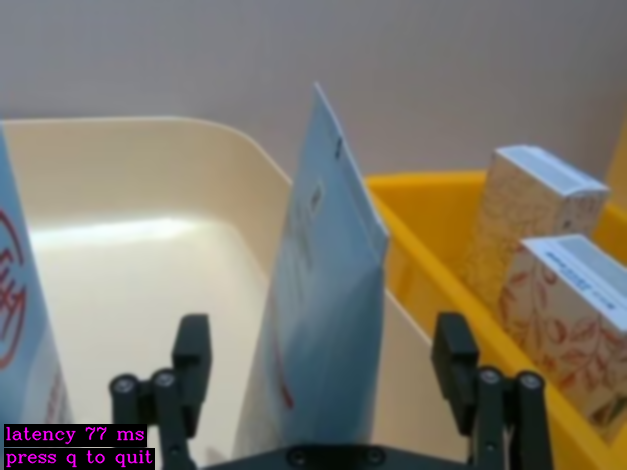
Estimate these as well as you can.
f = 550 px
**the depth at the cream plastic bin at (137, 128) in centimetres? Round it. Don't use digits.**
thirty-six centimetres

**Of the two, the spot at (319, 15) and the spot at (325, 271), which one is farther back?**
the spot at (319, 15)

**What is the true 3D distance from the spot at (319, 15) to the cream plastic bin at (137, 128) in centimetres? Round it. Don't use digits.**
fourteen centimetres

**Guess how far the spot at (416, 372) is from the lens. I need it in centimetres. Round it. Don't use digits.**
twenty-two centimetres

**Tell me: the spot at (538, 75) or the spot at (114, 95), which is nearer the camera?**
the spot at (114, 95)

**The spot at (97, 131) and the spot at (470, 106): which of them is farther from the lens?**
the spot at (470, 106)

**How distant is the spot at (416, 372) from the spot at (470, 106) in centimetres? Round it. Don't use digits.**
thirty centimetres

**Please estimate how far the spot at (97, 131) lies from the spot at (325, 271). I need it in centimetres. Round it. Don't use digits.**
twenty-seven centimetres

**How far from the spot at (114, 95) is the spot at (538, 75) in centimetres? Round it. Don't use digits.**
thirty-four centimetres

